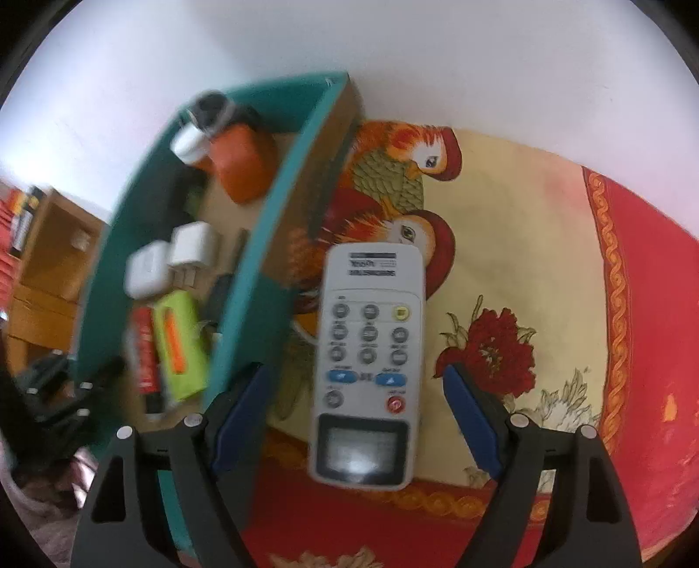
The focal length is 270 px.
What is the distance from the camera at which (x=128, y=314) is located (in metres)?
0.189

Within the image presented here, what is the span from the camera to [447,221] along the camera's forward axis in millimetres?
164

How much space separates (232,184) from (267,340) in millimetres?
109

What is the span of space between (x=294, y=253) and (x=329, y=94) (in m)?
0.110

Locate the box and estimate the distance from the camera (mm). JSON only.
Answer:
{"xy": [262, 244], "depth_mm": 120}

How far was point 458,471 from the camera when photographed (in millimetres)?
123

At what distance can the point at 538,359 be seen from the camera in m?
0.131

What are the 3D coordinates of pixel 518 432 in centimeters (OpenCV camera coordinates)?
(4.8, 4.1, 6.0)

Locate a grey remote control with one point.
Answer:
[369,349]

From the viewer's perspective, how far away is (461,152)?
0.574 feet

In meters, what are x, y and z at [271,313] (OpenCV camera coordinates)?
(-0.044, 0.011, 0.137)

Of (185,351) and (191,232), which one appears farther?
(191,232)

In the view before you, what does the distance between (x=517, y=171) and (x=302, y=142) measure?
0.520ft

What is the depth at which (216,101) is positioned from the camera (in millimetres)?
140

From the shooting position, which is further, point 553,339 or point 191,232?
point 191,232

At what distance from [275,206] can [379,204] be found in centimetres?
7.7

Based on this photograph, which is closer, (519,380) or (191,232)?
(519,380)

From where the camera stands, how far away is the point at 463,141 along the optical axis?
17.6 centimetres

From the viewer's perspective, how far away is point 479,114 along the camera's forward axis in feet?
0.474
